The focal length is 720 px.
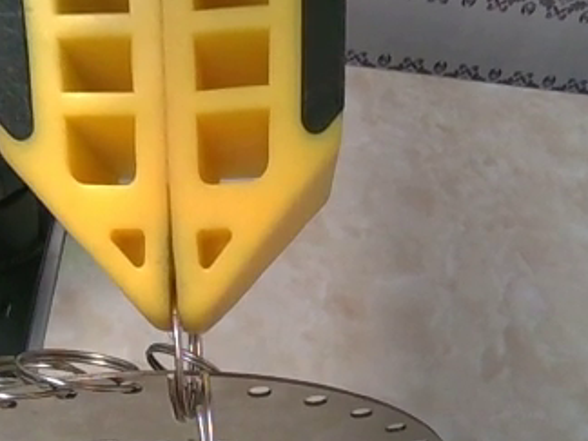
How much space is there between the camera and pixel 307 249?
513 millimetres

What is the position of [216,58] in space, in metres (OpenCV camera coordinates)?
(-0.011, -0.023, 0.103)

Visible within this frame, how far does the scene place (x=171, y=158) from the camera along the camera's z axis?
101 mm

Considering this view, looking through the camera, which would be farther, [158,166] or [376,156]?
[376,156]

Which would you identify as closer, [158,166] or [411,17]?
[158,166]

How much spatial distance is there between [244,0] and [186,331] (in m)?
0.051

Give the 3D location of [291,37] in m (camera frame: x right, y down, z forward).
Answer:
(-0.001, -0.025, 0.099)

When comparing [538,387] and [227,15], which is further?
[538,387]

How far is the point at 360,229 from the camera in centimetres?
53.8

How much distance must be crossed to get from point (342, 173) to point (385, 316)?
0.136 meters

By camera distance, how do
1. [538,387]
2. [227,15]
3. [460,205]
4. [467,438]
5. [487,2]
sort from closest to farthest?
[227,15] → [467,438] → [538,387] → [460,205] → [487,2]

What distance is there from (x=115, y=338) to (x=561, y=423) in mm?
283

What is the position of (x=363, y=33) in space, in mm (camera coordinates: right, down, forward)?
(68, -187, 733)

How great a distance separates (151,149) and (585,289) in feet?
1.651

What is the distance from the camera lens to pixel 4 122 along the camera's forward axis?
0.101m

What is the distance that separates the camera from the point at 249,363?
0.442 m

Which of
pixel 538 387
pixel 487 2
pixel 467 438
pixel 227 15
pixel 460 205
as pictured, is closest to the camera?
pixel 227 15

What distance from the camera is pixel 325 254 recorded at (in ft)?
1.686

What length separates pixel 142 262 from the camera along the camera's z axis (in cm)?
10.6

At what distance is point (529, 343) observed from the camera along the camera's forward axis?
499 millimetres

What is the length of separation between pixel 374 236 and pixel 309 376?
0.436ft

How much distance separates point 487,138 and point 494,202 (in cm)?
7.7

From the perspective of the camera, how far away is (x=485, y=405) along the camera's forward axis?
18.06 inches
